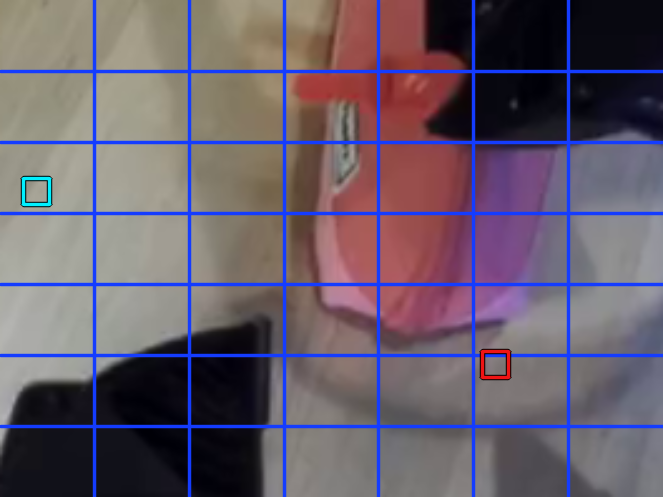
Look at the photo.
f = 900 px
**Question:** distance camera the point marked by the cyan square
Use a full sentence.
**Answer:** From the lens, the point marked by the cyan square is about 33.5 cm away.

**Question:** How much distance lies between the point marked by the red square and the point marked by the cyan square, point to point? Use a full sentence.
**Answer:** The actual distance between the point marked by the red square and the point marked by the cyan square is close to 18.4 cm.

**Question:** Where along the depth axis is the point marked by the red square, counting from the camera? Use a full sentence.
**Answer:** In camera coordinates, the point marked by the red square has a depth of 33.6 cm.

